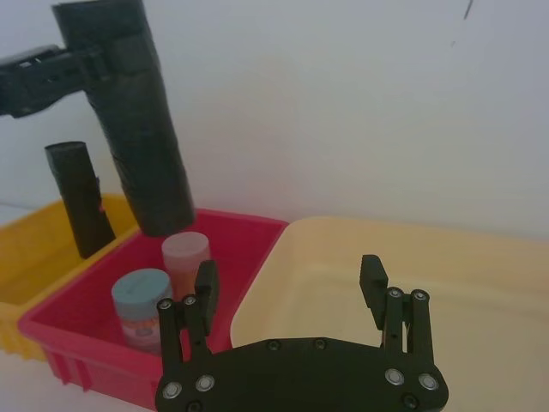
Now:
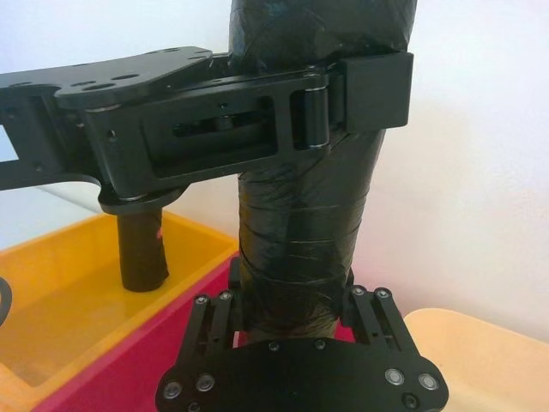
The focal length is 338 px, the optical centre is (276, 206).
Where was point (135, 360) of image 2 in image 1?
[92, 287]
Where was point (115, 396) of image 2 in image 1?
[82, 313]
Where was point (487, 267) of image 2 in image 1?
[346, 181]
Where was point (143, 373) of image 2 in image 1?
[102, 299]
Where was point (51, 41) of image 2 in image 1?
out of view
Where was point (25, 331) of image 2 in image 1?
[4, 300]
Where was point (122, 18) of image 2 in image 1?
[31, 38]
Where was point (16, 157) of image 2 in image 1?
out of view
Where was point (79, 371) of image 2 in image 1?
[50, 294]
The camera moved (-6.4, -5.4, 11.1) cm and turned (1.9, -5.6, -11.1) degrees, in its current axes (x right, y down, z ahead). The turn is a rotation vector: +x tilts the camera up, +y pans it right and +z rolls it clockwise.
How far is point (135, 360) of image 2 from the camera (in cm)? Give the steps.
Same point in image 1: (92, 287)
Lens distortion: small
With the camera's turn undone = (92, 287) rotated by (-1.9, 5.6, 11.1) degrees = (119, 262)
Parallax in y = 262 - 360 = -98 px
Pixels from centre = 262 - 206 = 56 px
Depth = (focal length × move down - pixels from centre × move ahead) / parallax = (338 × (-5.4) - 56 × 11.1) / (-98) = (-1825.2 - 621.6) / (-98) = -2446.8 / (-98) = 25.0 cm
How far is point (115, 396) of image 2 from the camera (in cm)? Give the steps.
Same point in image 1: (82, 313)
Lens distortion: small
With the camera's turn undone = (82, 313) rotated by (-1.9, 5.6, 11.1) degrees = (105, 285)
Parallax in y = 285 - 396 = -111 px
Pixels from centre = 285 - 206 = 79 px
Depth = (focal length × move down - pixels from centre × move ahead) / parallax = (338 × (-5.4) - 79 × 11.1) / (-111) = (-1825.2 - 876.9) / (-111) = -2702.1 / (-111) = 24.3 cm
